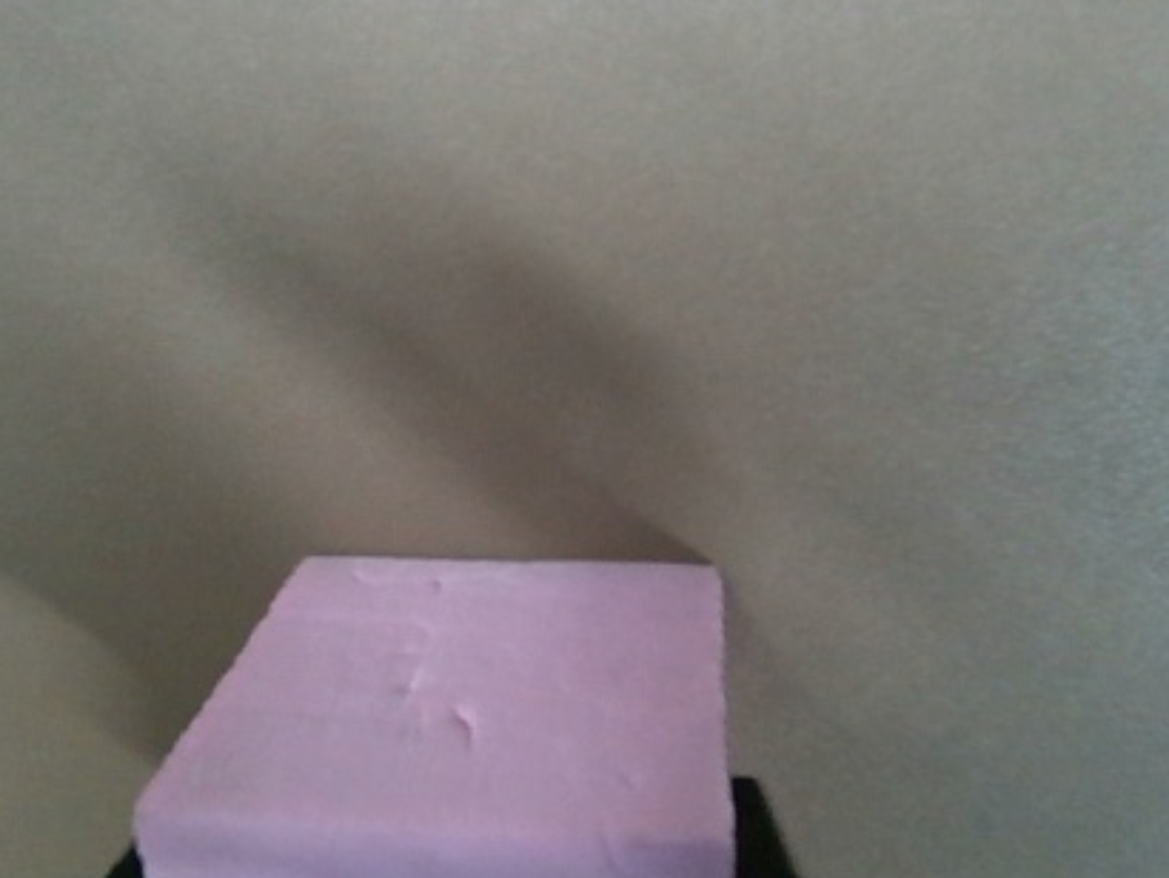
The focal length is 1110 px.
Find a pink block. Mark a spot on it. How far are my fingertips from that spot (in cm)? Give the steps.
Where the fingertips would meet: pixel (472, 857), depth ≈ 16.4 cm
Pink block: pixel (434, 828), depth ≈ 11.4 cm
Ahead = object depth - fingertip depth = 11.4 - 16.4 = -5.0 cm
Right of the fingertips ≈ -0.1 cm
Down from the fingertips ≈ -2.2 cm
Total distance = √(ahead² + right² + down²) = √((-5.0)² + (-0.1)² + (-2.2)²) = 5.5 cm
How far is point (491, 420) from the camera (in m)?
0.159
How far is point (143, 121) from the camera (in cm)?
14.8
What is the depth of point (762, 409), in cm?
15.4
